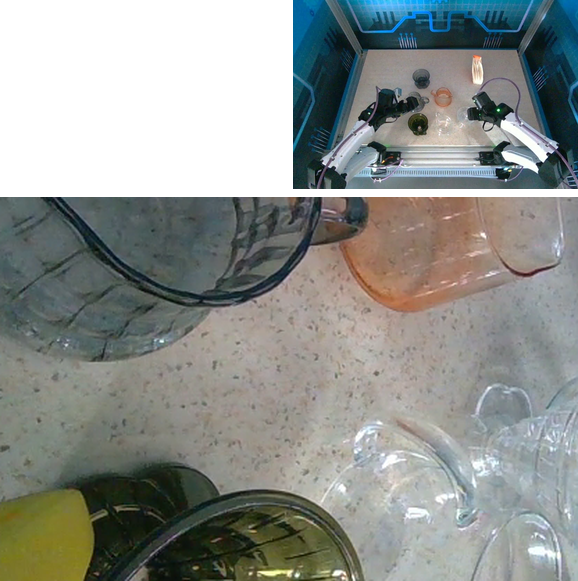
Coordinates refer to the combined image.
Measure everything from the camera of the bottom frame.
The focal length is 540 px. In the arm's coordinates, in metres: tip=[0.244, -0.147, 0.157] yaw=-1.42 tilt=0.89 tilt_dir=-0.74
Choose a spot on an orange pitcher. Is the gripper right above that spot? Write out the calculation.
Orange pitcher: pixel (453, 215)
Going straight down, the gripper lands at: (69, 425)
Gap right in the image ≈ 0.137 m
Gap up in the image ≈ 0.089 m
Image right, in the arm's axes = (cos(yaw), sin(yaw)) = (cos(-1.42), sin(-1.42)) = (0.150, -0.989)
Image up, in the arm's axes = (-sin(yaw), cos(yaw)) = (0.989, 0.150)
Move = gap right × image right + gap up × image up = 0.137 × (0.150, -0.989) + 0.089 × (0.989, 0.150) = (0.109, -0.122) m
Goal = tip + move = (0.244, -0.147) + (0.109, -0.122) = (0.353, -0.269) m
Distance to move = √(0.109² + (-0.122)²) = 0.164 m
Lined up (within 0.02 m)? 0.164 ≥ 0.02, so no
